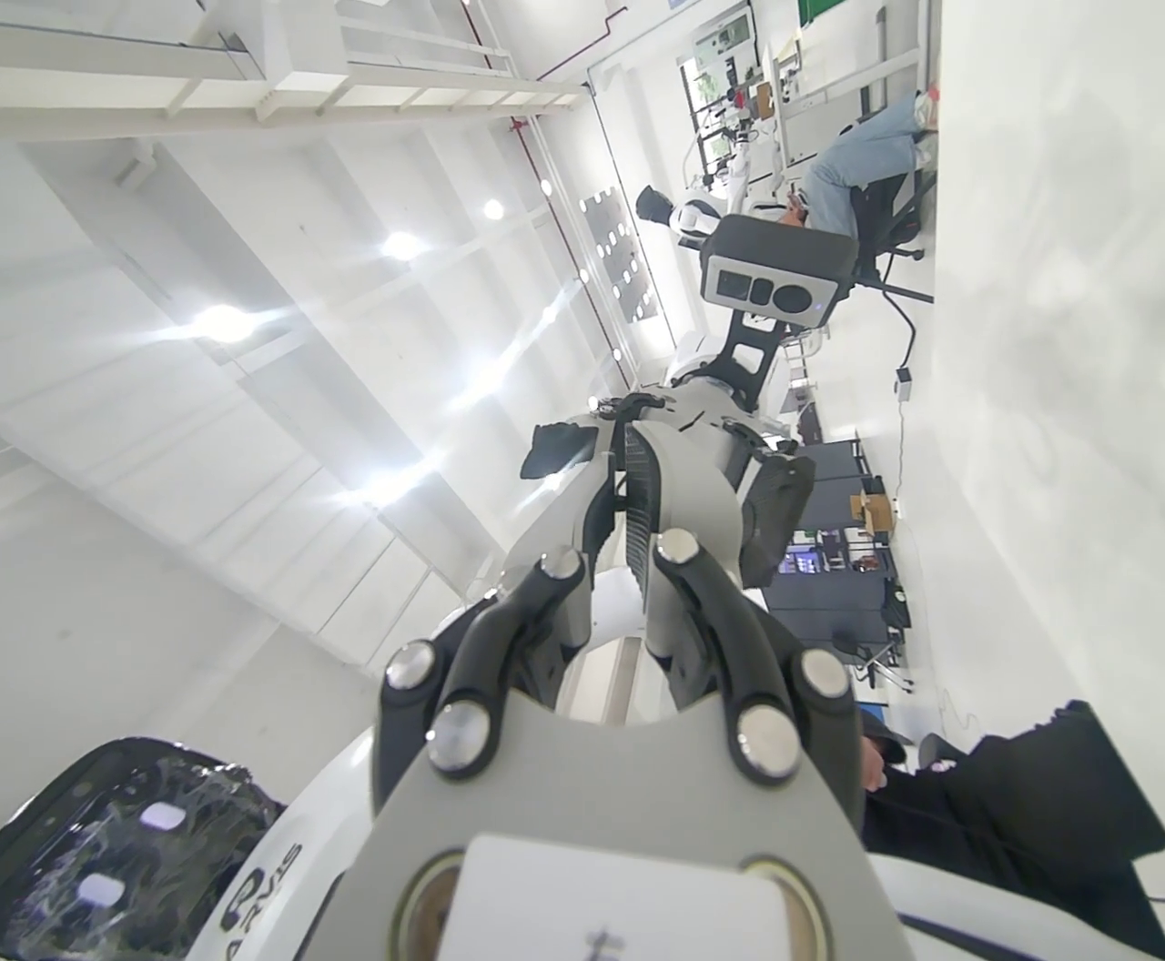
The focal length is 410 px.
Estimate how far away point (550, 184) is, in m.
6.186
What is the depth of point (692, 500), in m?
0.099
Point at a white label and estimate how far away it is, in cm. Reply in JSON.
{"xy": [528, 899], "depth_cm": 4.5}
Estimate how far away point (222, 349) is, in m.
3.627
